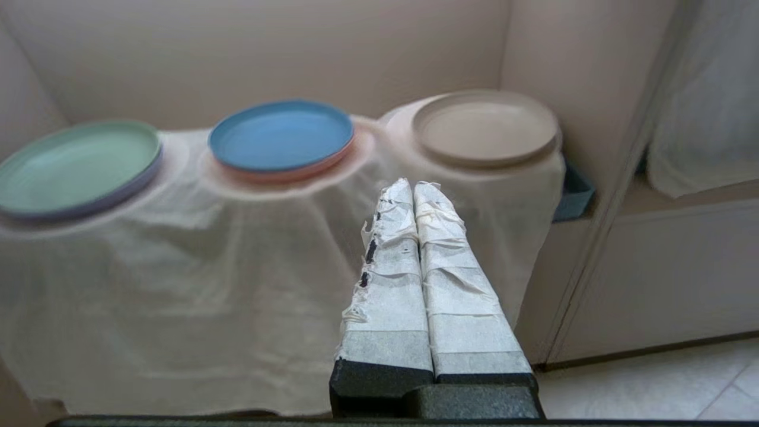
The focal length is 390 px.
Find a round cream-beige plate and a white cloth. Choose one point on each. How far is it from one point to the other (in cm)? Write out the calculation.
Round cream-beige plate: pixel (486, 128), depth: about 55.9 cm
White cloth: pixel (704, 143), depth: about 55.1 cm
Offset across the image: about 31.3 cm
Depth offset = 55.9 - 55.1 = 0.8 cm
Distance = sqrt(offset across the image^2 + depth offset^2) = sqrt(31.3^2 + 0.8^2) = 31.3 cm
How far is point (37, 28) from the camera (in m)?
0.58
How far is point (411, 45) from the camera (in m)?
0.68
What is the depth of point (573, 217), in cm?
50.6
